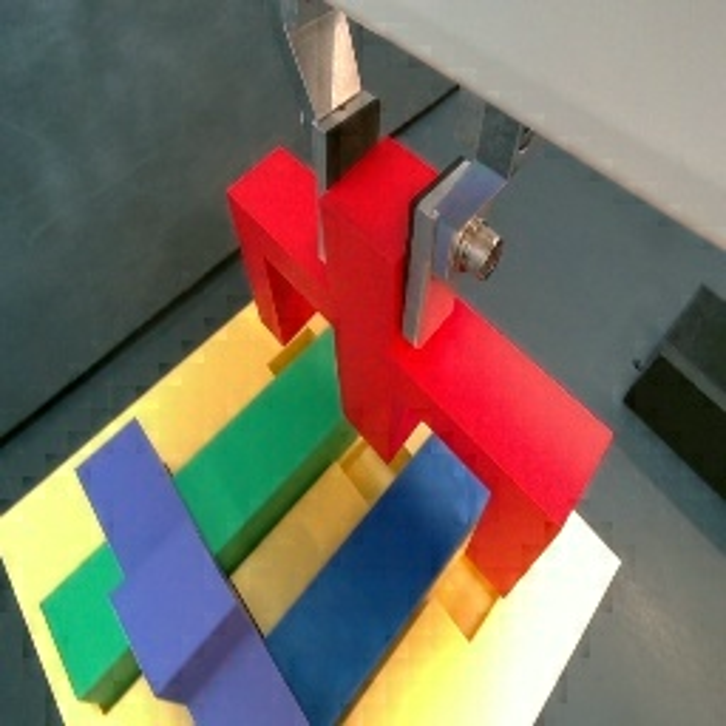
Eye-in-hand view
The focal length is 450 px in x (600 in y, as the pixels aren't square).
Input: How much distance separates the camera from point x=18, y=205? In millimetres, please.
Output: 286 mm
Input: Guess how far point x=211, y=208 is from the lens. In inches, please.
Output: 13.8 in
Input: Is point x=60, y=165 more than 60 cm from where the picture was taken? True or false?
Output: False
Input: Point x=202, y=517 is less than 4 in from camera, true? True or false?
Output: False
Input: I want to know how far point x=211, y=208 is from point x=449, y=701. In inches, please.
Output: 11.8 in
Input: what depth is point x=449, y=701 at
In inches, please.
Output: 7.8 in
